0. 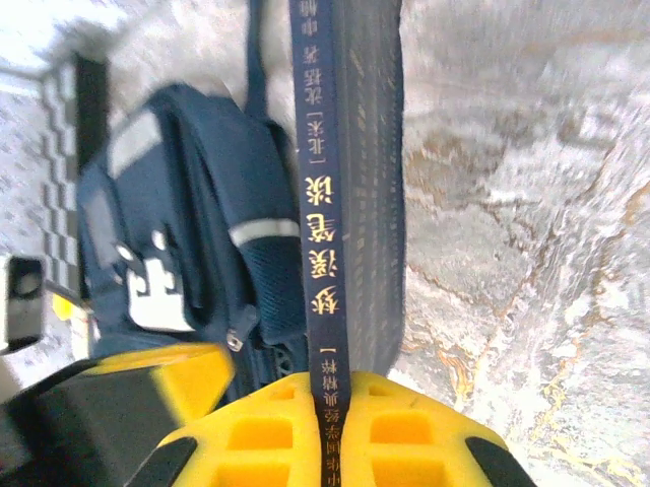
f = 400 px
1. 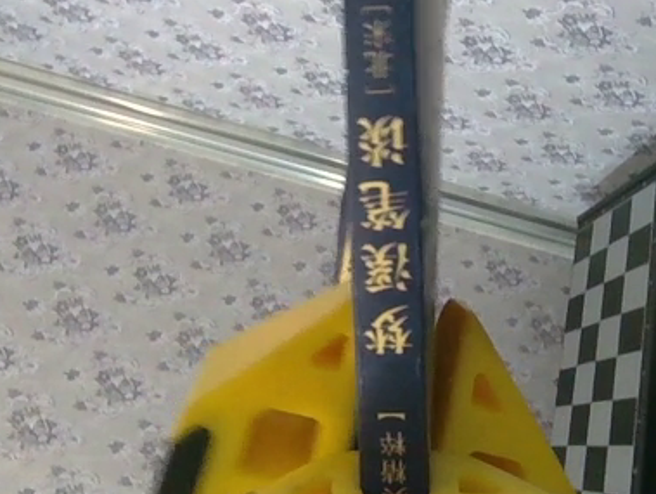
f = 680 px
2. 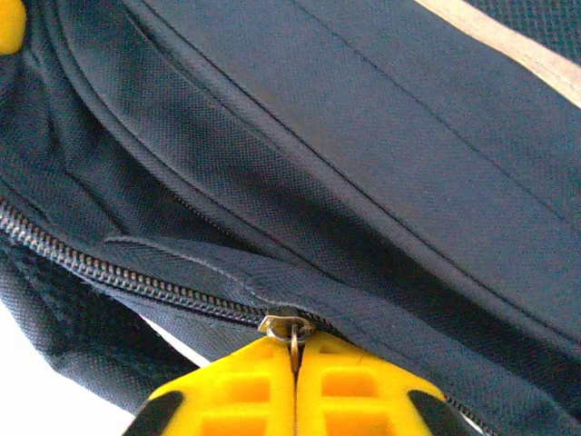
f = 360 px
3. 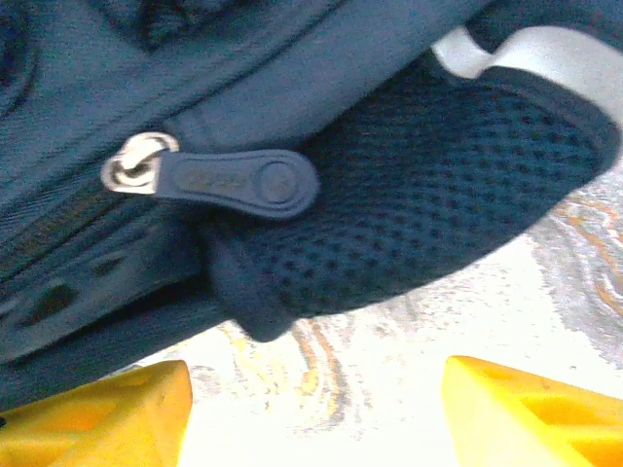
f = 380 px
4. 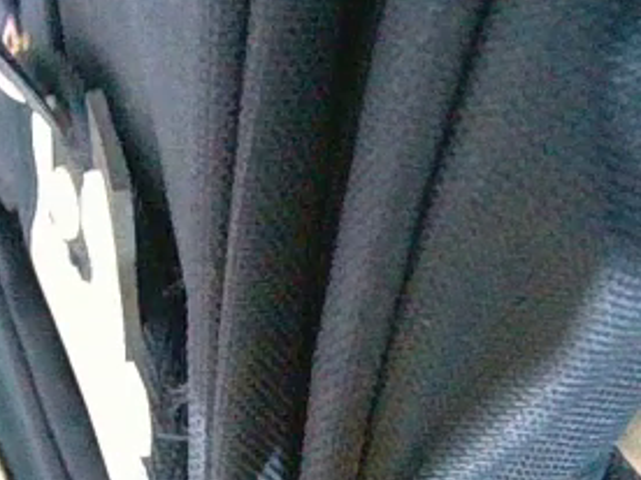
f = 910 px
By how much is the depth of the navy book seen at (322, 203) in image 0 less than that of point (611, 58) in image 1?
0.481 meters
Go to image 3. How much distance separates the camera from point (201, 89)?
0.077 meters
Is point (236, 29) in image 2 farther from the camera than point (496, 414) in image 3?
yes
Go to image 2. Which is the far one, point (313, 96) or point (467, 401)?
point (313, 96)
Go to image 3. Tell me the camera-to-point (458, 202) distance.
0.067 meters
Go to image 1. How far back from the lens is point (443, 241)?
0.814 meters
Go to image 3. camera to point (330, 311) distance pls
0.068 meters
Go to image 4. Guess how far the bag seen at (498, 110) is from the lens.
0.075 meters
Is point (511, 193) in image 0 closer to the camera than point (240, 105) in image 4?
no
